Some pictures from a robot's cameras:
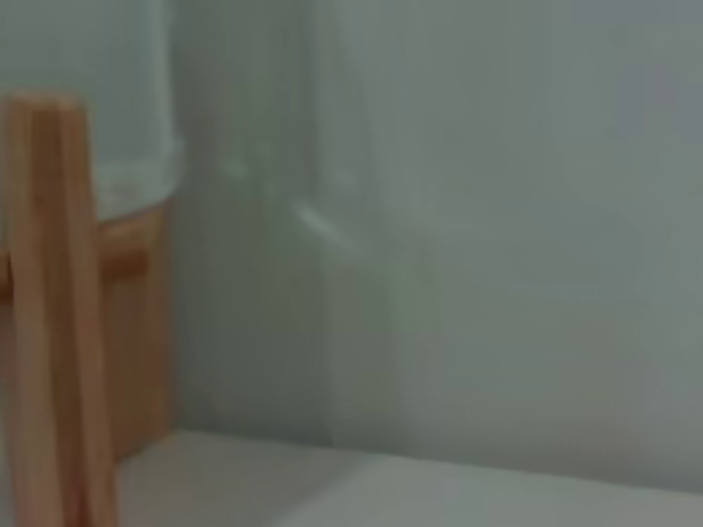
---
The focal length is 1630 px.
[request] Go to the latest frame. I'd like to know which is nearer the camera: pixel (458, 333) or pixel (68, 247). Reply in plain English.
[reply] pixel (68, 247)
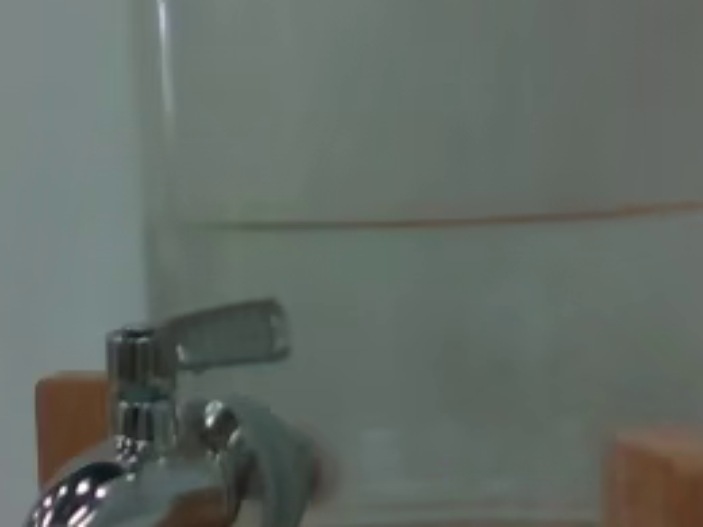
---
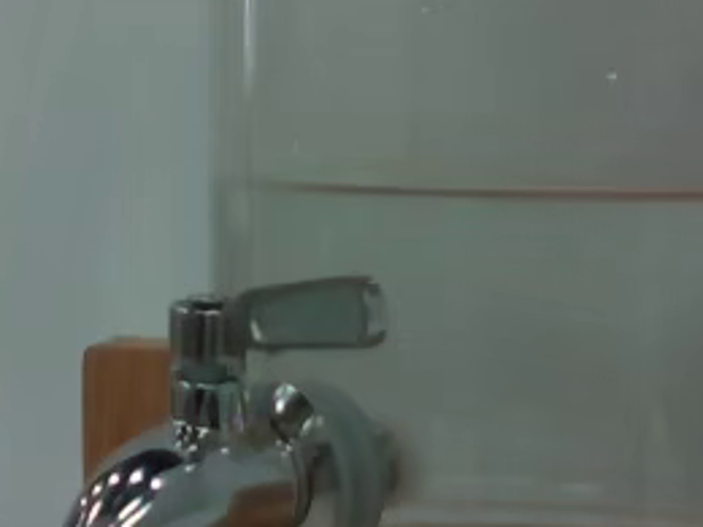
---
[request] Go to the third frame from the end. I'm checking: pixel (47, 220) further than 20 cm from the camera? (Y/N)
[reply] Y.
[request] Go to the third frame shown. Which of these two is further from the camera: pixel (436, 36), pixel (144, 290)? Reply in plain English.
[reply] That would be pixel (144, 290).
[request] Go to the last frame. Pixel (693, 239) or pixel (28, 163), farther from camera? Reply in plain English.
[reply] That's pixel (28, 163).
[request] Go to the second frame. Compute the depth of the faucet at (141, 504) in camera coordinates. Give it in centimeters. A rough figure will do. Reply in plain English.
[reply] I'd estimate 31 cm.
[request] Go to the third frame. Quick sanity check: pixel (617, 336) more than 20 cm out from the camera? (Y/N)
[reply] Y.
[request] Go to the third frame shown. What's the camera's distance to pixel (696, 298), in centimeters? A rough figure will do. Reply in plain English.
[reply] It's roughly 29 cm from the lens.
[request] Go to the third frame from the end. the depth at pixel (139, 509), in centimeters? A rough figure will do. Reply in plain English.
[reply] Its depth is about 54 cm.
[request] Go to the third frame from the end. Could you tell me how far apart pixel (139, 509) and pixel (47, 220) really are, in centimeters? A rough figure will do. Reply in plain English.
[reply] 17 cm or so.
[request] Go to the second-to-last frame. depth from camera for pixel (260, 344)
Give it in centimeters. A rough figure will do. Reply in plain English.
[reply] The depth is 33 cm.
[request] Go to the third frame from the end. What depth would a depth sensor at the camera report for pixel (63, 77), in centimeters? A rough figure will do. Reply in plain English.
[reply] Close to 43 cm.
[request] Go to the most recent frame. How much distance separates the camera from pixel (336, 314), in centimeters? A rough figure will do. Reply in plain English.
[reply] It's about 25 cm away.
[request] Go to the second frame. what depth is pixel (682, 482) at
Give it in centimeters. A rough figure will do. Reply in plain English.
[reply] Roughly 29 cm.
